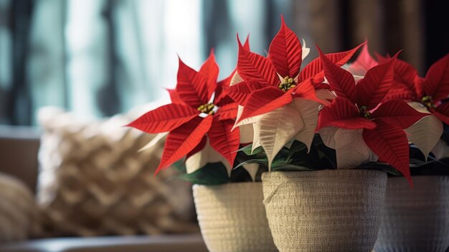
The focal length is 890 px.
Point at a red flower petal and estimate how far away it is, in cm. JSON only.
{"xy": [165, 118], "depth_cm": 104.2}
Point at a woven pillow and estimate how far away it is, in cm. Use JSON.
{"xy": [106, 179], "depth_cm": 233.6}
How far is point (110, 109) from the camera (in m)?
3.067
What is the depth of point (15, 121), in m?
2.908
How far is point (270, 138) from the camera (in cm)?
93.4
